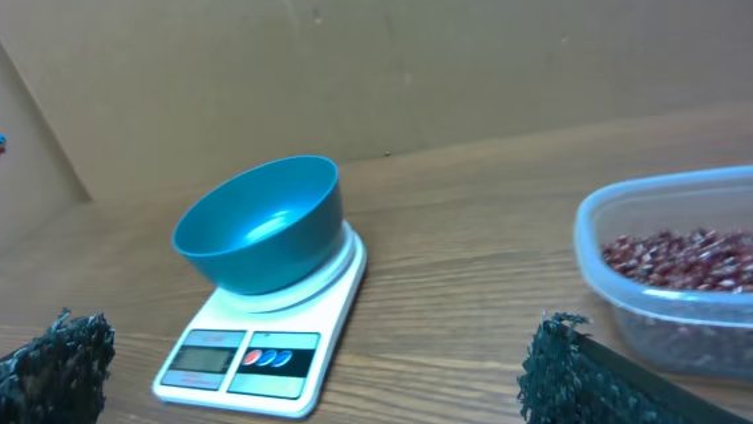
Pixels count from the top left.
[request] Is the white scale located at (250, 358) located on the left relative to the gripper in this image? (yes/no)
[reply] yes
[request] The gripper tips — how far from the blue bowl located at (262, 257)? Give it in centimeters.
[reply] 25.8 cm
[request] Given the gripper's current pointing direction, how far ahead of the fingertips is the white scale? Give it in centimeters.
[reply] 18.6 cm
[request] For the gripper to line up with the white scale, what vertical move in the end effector's frame is needed? Give it in centimeters.
[reply] down 20.4 cm
